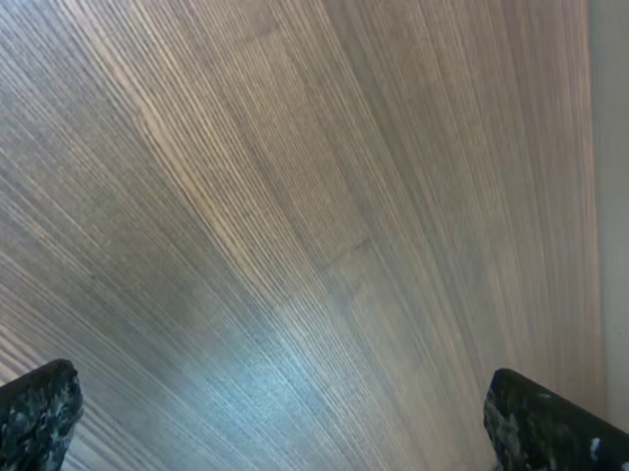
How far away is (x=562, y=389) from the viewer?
62.3 cm

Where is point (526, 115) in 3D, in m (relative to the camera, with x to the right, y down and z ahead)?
(0.189, -0.107, 0.391)

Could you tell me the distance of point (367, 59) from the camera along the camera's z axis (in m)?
0.286

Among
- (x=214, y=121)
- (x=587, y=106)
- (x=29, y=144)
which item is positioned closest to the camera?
(x=29, y=144)

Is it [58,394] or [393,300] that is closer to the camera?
[58,394]

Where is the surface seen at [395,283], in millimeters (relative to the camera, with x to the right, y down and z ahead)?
(68, 41, 368)

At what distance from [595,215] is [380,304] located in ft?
1.046

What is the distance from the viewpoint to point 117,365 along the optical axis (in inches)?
10.11

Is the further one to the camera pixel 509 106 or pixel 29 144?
pixel 509 106

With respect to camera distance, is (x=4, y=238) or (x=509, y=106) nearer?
(x=4, y=238)

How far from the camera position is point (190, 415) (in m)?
0.298

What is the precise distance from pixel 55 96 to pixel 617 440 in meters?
0.238

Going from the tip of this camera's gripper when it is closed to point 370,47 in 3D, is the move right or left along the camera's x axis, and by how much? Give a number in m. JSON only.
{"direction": "right", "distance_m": 0.044}

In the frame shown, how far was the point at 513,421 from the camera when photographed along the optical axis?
0.088 m

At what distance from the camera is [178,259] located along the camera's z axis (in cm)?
25.8

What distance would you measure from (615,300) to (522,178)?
29.7 cm

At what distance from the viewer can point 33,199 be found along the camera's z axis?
0.206 meters

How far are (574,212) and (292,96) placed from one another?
379mm

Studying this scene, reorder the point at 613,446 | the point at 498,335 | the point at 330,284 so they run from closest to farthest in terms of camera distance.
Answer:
the point at 613,446, the point at 330,284, the point at 498,335

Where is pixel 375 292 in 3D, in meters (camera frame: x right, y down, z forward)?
(0.050, 0.048, 0.359)

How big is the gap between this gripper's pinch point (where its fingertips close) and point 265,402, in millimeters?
258

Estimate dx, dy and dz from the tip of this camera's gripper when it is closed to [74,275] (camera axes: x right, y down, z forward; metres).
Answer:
(-0.127, -0.012, 0.133)

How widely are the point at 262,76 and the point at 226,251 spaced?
111 millimetres

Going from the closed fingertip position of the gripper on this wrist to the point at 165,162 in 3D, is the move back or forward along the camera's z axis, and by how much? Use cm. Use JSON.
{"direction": "forward", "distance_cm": 14.1}

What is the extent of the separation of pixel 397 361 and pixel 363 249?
133mm

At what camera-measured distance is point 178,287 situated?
264mm

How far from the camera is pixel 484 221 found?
1.333ft
